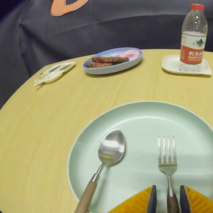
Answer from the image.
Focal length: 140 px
Query: camera to the spot at (x=148, y=154) distance pls
(Unit: cm) Round it. Write numbers in words.
Result: Eighteen centimetres
Query: What is the depth value of the spot at (x=188, y=186) in cm? Round it. Write numbers in words.
Result: Twelve centimetres
Query: the pale green plate at (x=189, y=118) vs the spot at (x=192, y=164), which is further away
Result: The pale green plate at (x=189, y=118)
Query: Between the spot at (x=188, y=186) and the pale green plate at (x=189, y=118), what's the distance in cm? Round it. Write numbers in words.
Result: Eleven centimetres
Query: Give me the range from the camera to the spot at (x=201, y=187). (Unit: cm) Round it. Write numbers in words.
Result: Eleven centimetres
Query: Depth check: is the spot at (x=187, y=28) in front of the spot at (x=196, y=176) from the camera's point of view? Write 1 for yes and 0 for no.
Result: 0
